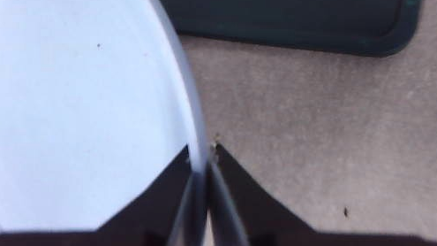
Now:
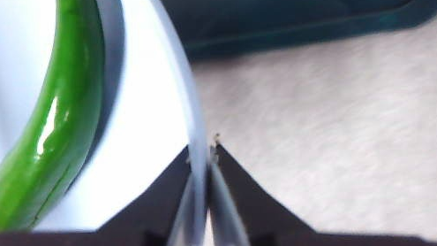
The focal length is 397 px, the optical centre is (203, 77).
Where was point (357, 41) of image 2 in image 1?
[338, 55]
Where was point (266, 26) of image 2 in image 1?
[275, 26]
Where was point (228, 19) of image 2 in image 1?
[247, 12]
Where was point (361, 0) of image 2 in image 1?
[349, 27]
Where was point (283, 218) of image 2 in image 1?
on the gripper
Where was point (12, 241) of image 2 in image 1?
on the gripper
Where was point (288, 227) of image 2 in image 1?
on the gripper
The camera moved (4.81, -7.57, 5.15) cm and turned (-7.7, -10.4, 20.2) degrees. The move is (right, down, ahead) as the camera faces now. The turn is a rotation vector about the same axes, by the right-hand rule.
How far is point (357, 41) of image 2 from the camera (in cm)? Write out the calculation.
In image 1: (338, 55)
Lens distortion: small
Corrected for the turn = (338, 55) rotated by (7.7, 10.4, -20.2) degrees = (400, -67)
Shift in y = -67 - 41 = -108 px
Pixels from centre = -67 - 77 = -144 px
Depth = (focal length * move down - pixels from centre * move ahead) / shift = (397 * (-7.57) - (-144) * 5.15) / (-108) = (-3005.29 - (-741.6)) / (-108) = -2263.69 / (-108) = 21.0 cm
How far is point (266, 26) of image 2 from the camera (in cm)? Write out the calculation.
In image 1: (275, 26)
Lens distortion: small
Corrected for the turn = (275, 26) rotated by (7.7, 10.4, -20.2) degrees = (321, -69)
Shift in y = -69 - 26 = -95 px
Pixels from centre = -69 - 77 = -146 px
Depth = (focal length * move down - pixels from centre * move ahead) / shift = (397 * (-7.57) - (-146) * 5.15) / (-95) = (-3005.29 - (-751.9)) / (-95) = -2253.39 / (-95) = 23.7 cm
